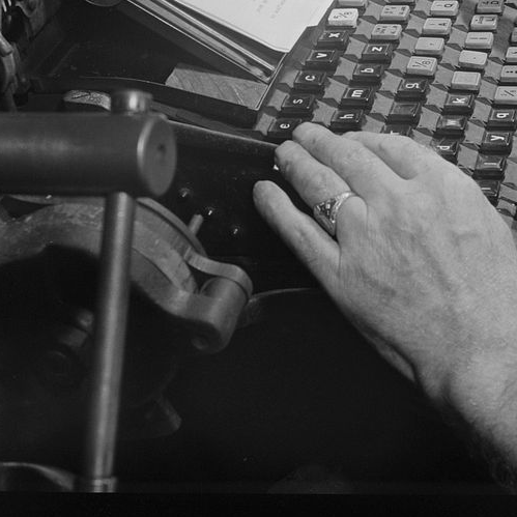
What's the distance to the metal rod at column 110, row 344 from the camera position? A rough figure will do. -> 37 inches
